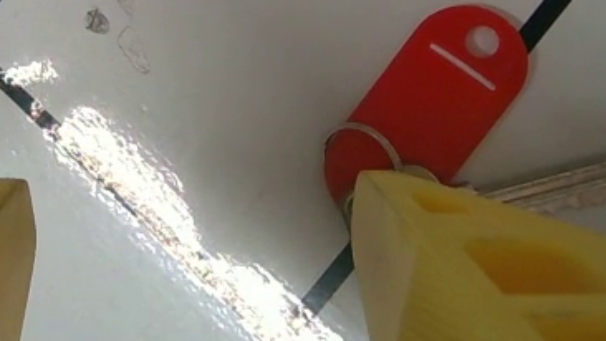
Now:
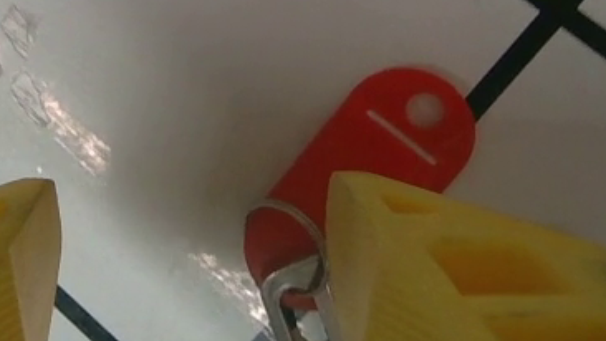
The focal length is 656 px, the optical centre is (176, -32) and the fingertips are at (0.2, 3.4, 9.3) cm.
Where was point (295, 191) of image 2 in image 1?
[373, 114]
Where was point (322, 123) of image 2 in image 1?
[392, 55]
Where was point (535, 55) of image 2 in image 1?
out of view
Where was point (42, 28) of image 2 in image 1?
out of view
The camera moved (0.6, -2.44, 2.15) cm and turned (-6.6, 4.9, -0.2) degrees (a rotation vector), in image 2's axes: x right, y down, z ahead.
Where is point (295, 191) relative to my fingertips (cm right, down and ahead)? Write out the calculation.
In image 1: (373, 114)
Lens distortion: small
Corrected for the turn = (373, 114) rotated by (6.6, -4.9, 0.2) degrees = (310, 35)
Parallax in y = 35 - 191 = -156 px
Pixels from centre = 35 - (-32) = 67 px
Depth = (focal length * move down - pixels from centre * move ahead) / parallax = (656 * (-2.44) - 67 * 2.15) / (-156) = (-1600.64 - 144.05) / (-156) = -1744.69 / (-156) = 11.2 cm
Right of the camera = (x - centre x) * depth / focal length = (295 - 176) * 11.2 / 656 = 2.0 cm
Down from the camera = (y - centre y) * depth / focal length = (191 - (-32)) * 11.2 / 656 = 3.8 cm
From the fingertips = (right, down, depth) - fingertips = (2.0, 3.8, 11.2) - (0.2, 3.4, 9.3) = (1.8, 0.4, 1.9) cm
Between the fingers? no
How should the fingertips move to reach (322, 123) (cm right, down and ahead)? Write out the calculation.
In image 1: (392, 55)
Lens distortion: small
Corrected for the turn = (392, 55) rotated by (6.6, -4.9, 0.2) degrees = (330, -22)
Parallax in y = -22 - 123 = -145 px
Pixels from centre = -22 - (-32) = 10 px
Depth = (focal length * move down - pixels from centre * move ahead) / parallax = (656 * (-2.44) - 10 * 2.15) / (-145) = (-1600.64 - 21.5) / (-145) = -1622.14 / (-145) = 11.2 cm
Right of the camera = (x - centre x) * depth / focal length = (322 - 176) * 11.2 / 656 = 2.5 cm
Down from the camera = (y - centre y) * depth / focal length = (123 - (-32)) * 11.2 / 656 = 2.6 cm
From the fingertips = (right, down, depth) - fingertips = (2.5, 2.6, 11.2) - (0.2, 3.4, 9.3) = (2.3, -0.8, 1.9) cm
Between the fingers? no
